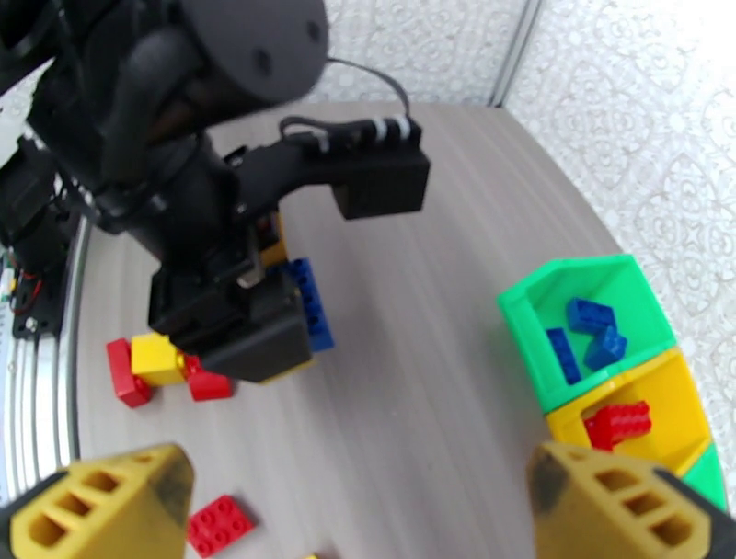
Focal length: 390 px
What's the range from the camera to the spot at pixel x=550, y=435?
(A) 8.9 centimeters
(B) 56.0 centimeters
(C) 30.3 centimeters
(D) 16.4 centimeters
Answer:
C
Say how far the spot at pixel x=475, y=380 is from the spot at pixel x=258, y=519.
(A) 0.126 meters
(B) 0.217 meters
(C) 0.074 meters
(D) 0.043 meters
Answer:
B
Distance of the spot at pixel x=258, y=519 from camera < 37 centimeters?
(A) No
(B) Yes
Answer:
B
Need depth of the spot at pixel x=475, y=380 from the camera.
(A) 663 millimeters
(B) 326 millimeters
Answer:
B
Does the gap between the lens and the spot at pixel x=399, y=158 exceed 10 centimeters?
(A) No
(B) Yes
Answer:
B
